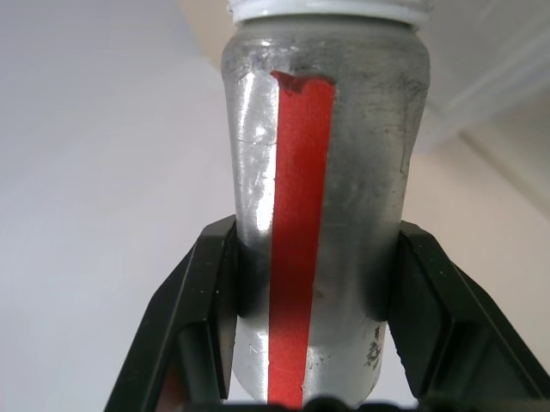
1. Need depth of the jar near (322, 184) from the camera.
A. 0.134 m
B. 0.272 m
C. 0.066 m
C
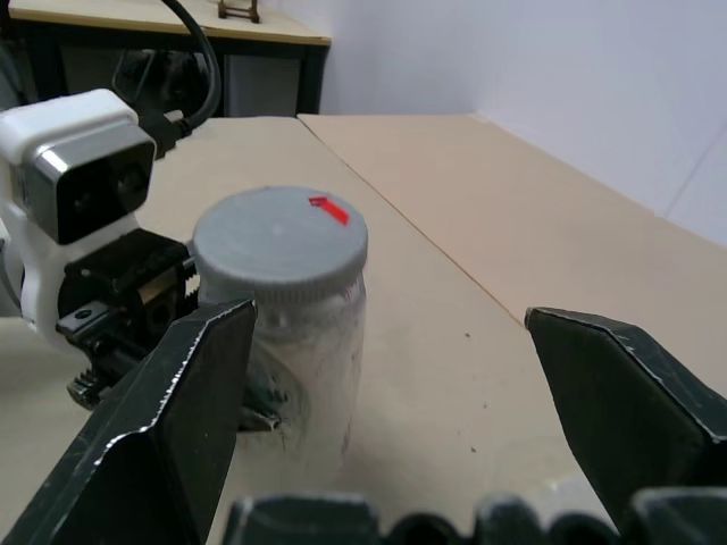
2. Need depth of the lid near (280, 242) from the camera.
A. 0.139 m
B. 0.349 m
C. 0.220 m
A
